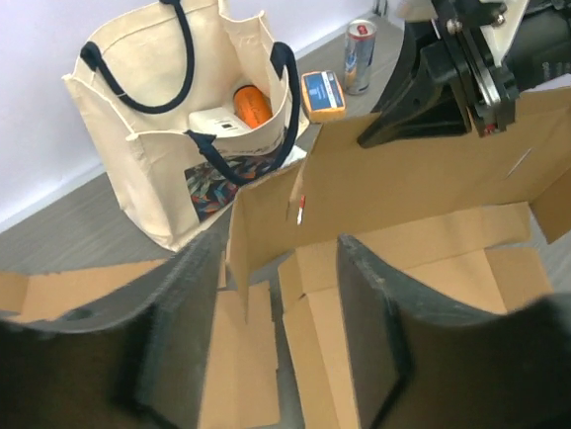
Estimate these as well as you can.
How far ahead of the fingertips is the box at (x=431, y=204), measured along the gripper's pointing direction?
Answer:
The gripper's remaining advance to be level with the box at (x=431, y=204) is 204 millimetres.
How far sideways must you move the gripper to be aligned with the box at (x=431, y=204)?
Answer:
Laterally, the box at (x=431, y=204) lies away from the gripper tips by 178 millimetres right.
